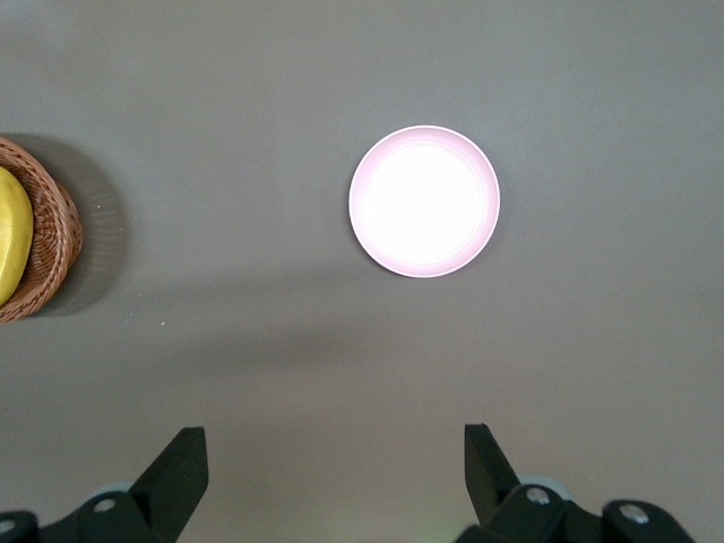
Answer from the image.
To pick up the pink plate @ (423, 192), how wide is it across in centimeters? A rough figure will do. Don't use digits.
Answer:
nineteen centimetres
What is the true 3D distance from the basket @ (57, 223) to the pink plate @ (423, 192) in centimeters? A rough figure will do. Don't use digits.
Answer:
forty-six centimetres
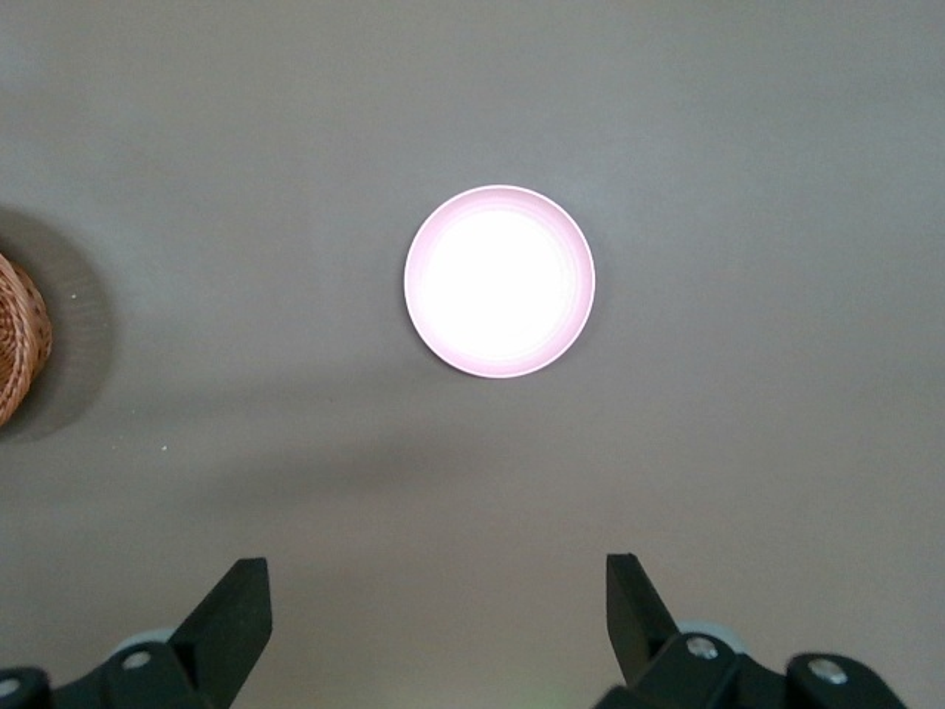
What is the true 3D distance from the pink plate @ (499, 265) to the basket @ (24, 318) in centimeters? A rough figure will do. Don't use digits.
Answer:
forty-six centimetres
